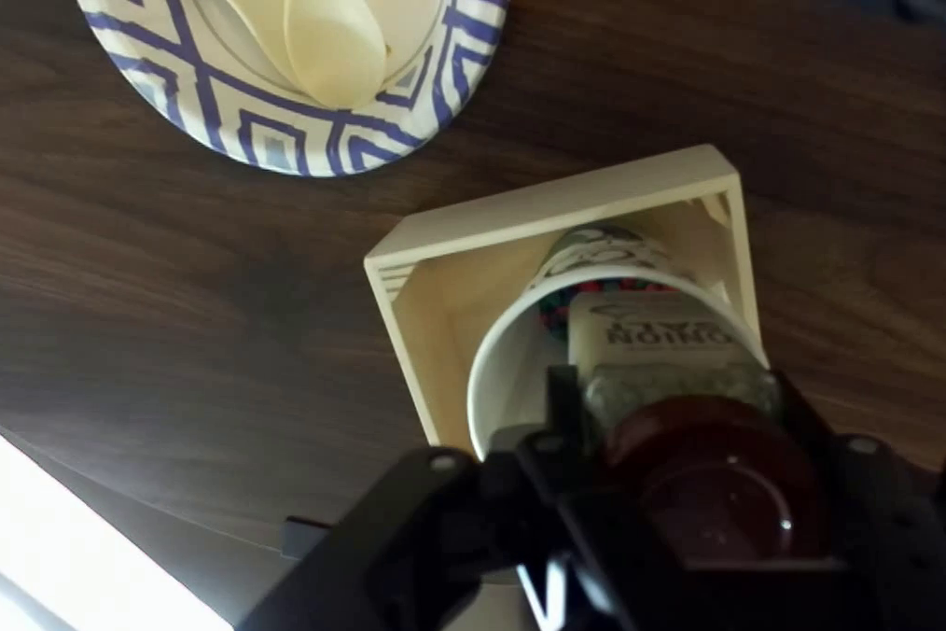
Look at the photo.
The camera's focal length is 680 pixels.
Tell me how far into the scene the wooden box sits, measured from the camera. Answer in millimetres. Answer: approximately 301 millimetres
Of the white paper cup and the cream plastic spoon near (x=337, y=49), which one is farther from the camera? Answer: the cream plastic spoon
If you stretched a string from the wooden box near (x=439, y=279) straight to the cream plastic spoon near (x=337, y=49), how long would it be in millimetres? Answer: approximately 99 millimetres
